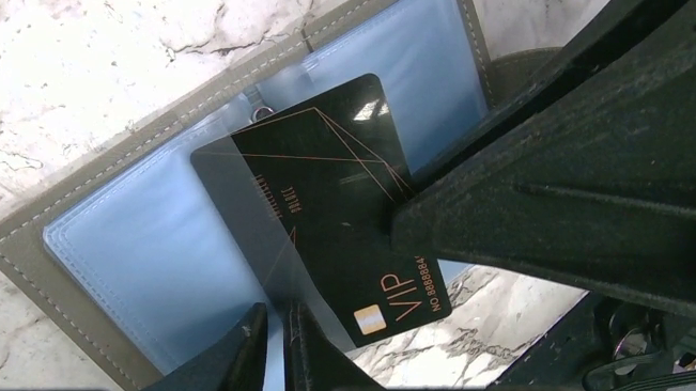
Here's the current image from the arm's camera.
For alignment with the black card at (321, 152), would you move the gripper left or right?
From what I can see, right.

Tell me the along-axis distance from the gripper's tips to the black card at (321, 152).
That'd be 2.2cm.

